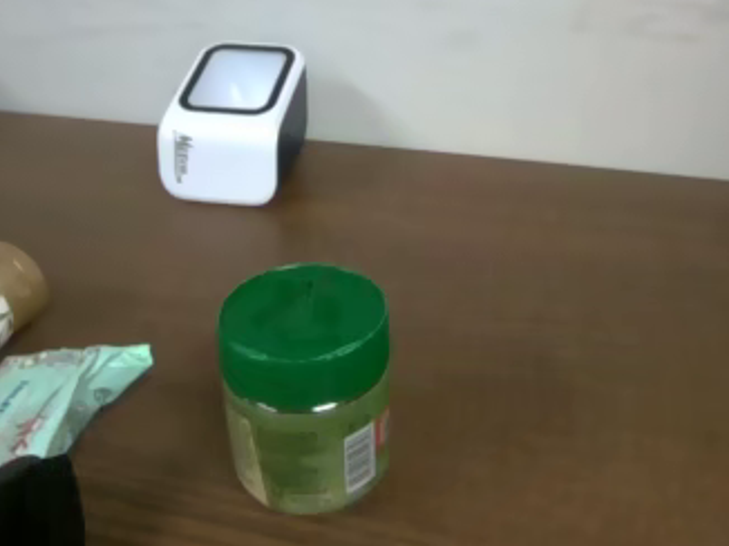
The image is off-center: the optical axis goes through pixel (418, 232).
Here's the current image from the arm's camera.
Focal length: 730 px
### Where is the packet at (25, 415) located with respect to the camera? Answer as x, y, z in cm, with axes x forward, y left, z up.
(29.2, 15.9, -7.4)

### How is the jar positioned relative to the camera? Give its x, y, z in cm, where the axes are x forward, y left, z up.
(27.4, 4.4, -3.6)

